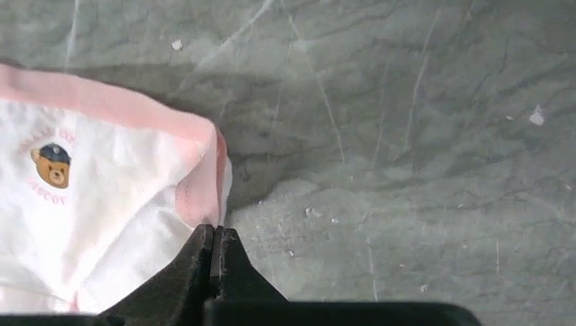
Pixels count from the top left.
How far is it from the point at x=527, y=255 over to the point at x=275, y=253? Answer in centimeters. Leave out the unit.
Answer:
9.5
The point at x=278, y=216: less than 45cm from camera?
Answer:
Yep.
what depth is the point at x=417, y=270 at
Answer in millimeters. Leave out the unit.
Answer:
189
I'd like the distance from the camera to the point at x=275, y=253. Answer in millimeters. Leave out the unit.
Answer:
200
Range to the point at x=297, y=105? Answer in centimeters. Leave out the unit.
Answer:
18.3
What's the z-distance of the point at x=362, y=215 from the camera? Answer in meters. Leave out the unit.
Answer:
0.188
